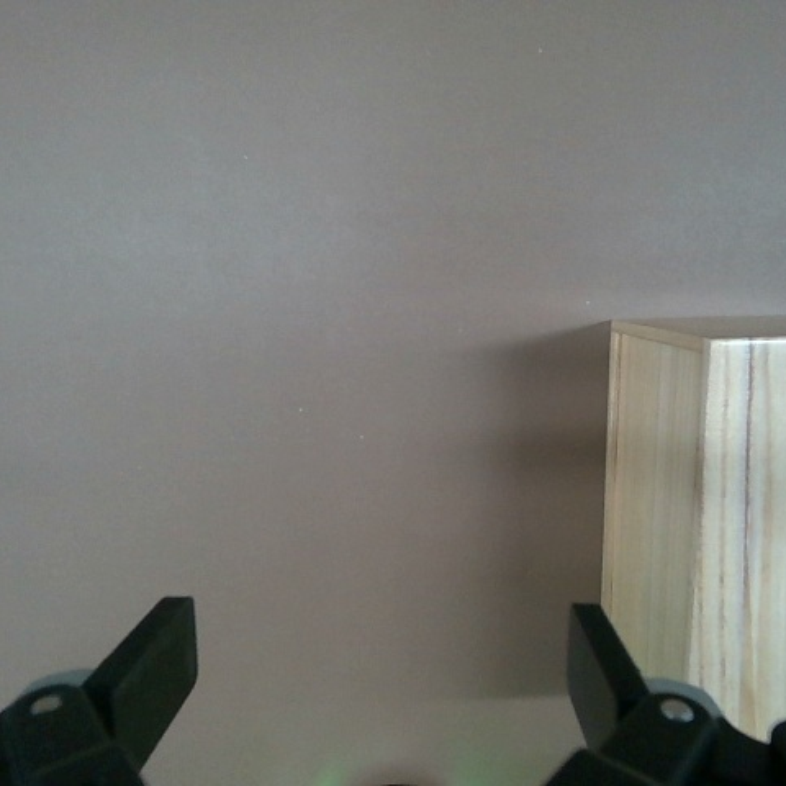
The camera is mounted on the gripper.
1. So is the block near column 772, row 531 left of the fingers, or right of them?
right
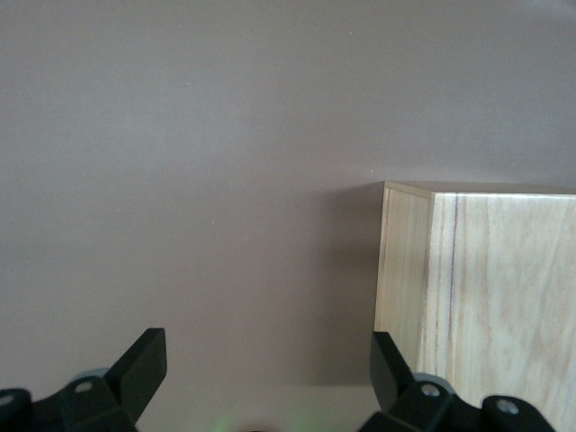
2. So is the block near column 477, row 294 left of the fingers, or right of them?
right
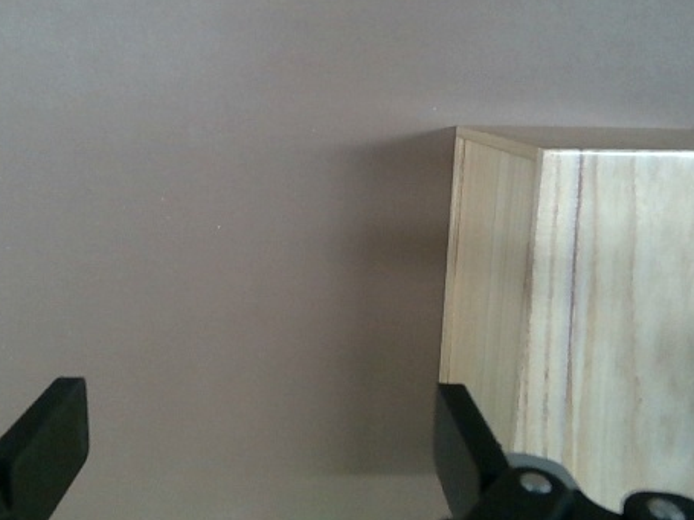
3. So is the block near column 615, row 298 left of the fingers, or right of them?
right
